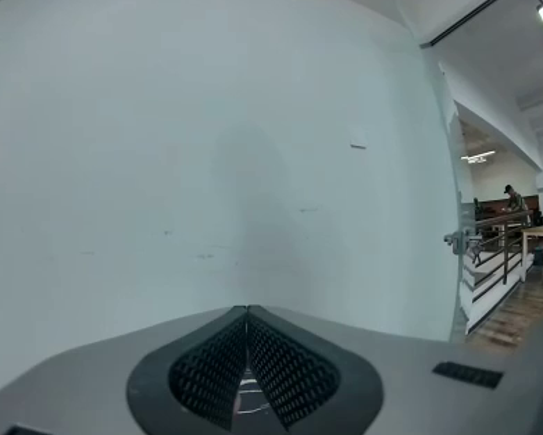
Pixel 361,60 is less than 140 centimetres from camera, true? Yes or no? Yes
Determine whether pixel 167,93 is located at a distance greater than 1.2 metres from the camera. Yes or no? No
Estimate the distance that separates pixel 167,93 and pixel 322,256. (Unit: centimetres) Around 83.9 centimetres.
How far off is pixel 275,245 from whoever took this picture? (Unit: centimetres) It's about 74.5 centimetres away.
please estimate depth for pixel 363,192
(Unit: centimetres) Roughly 87.9 centimetres from the viewpoint.
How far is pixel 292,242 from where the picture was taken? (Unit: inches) I'd estimate 30.1 inches.
